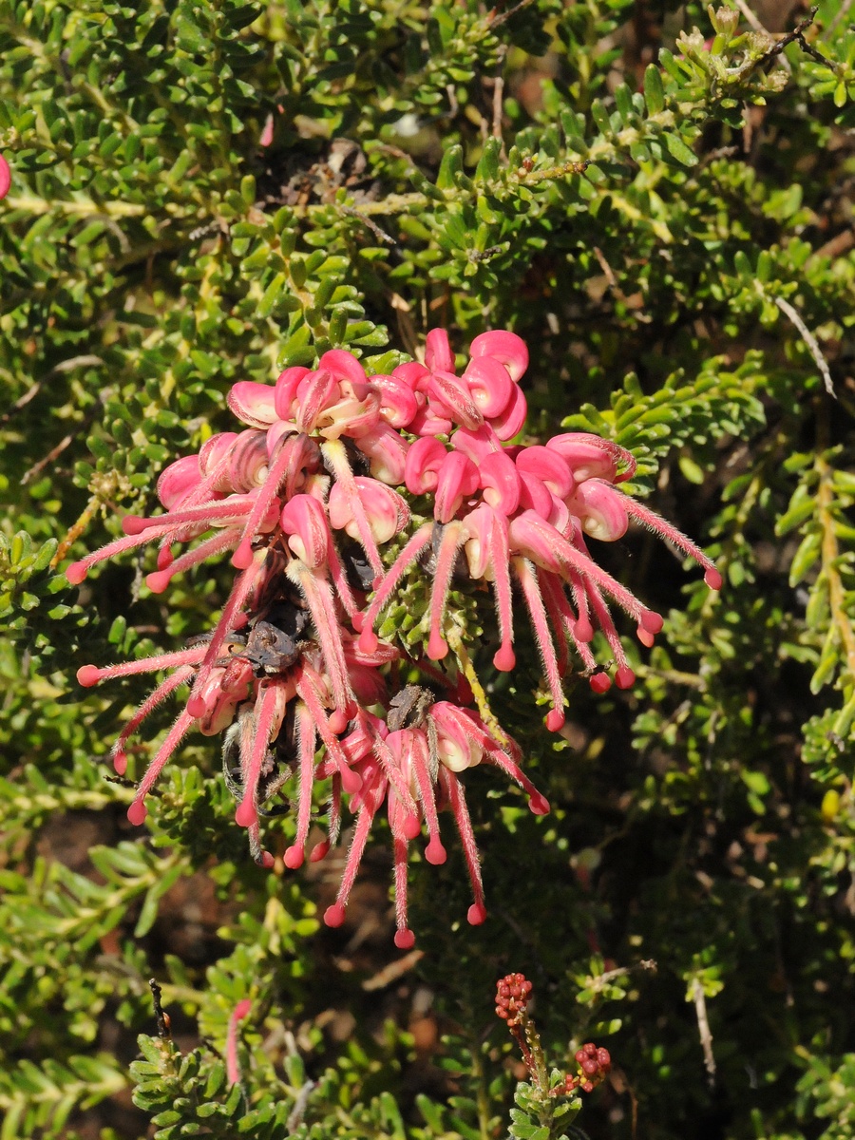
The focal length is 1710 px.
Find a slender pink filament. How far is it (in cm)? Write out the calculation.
Position in the image: (304, 786)
Edges: (294, 868), (304, 705)
Apparent span = sqrt((304 - 294)^2 + (868 - 705)^2) = 163 px
Physical span: about 2.0 cm
Depth = focal length * physical span / apparent span = 1710 * 2.0 / 163 = 21.0 cm
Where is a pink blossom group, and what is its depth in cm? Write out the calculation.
Position in the image: (344, 576)
Edges: (139, 822), (526, 352)
Apparent span = sqrt((526 - 139)^2 + (822 - 352)^2) = 609 px
Physical span: about 7.5 cm
Depth = focal length * physical span / apparent span = 1710 * 7.5 / 609 = 21.1 cm
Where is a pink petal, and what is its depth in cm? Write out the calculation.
Position in the image: (593, 457)
Edges: (547, 440), (634, 472)
Apparent span = sqrt((634 - 547)^2 + (472 - 440)^2) = 93 px
Physical span: about 1.2 cm
Depth = focal length * physical span / apparent span = 1710 * 1.2 / 93 = 22.1 cm
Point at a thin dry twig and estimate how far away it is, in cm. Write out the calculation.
Position in the image: (808, 342)
Edges: (781, 296), (836, 398)
Apparent span = sqrt((836 - 781)^2 + (398 - 296)^2) = 116 px
Physical span: about 1.7 cm
Depth = focal length * physical span / apparent span = 1710 * 1.7 / 116 = 25.1 cm
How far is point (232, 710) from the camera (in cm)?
21.9
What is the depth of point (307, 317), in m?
0.24
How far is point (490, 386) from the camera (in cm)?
21.3
